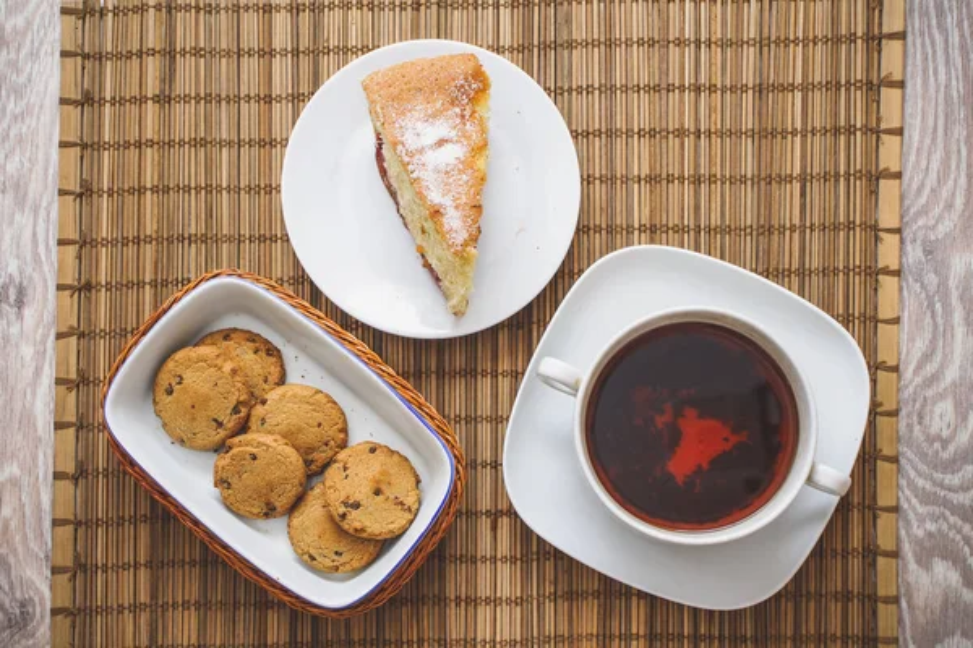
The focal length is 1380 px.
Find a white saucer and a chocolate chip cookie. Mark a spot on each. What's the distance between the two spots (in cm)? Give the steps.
White saucer: at (558, 464), depth ≈ 74.7 cm
Chocolate chip cookie: at (200, 397), depth ≈ 77.1 cm
Gap in the image plane ≈ 20.2 cm
Depth gap = 77.1 - 74.7 = 2.4 cm
Distance = √(gap in the image plane² + depth gap²) = √(20.2² + 2.4²) = 20.3 cm
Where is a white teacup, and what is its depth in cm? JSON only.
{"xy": [803, 441], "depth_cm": 69.2}
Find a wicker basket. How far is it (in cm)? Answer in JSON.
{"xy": [381, 373], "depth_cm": 76.6}
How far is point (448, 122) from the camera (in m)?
0.771
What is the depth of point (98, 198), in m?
0.811
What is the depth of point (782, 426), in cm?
70.2
